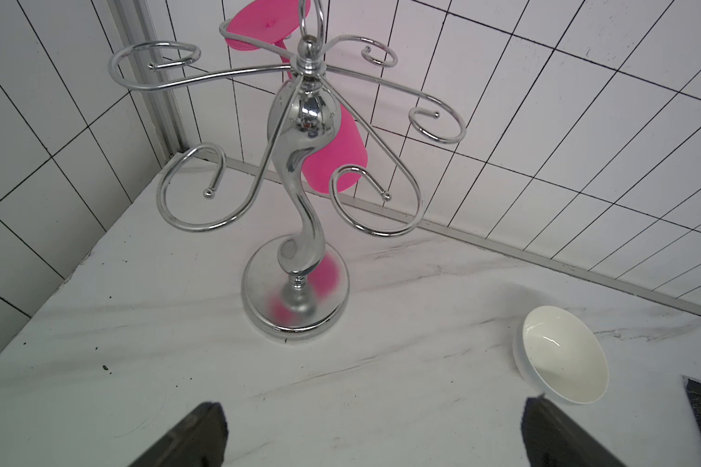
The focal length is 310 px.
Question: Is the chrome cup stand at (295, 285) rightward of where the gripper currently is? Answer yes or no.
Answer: no

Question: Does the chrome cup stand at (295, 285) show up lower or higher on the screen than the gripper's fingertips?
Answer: higher

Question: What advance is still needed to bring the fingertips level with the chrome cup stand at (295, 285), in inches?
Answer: 11.2 in

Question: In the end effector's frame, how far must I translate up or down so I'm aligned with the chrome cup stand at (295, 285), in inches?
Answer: 6.2 in down

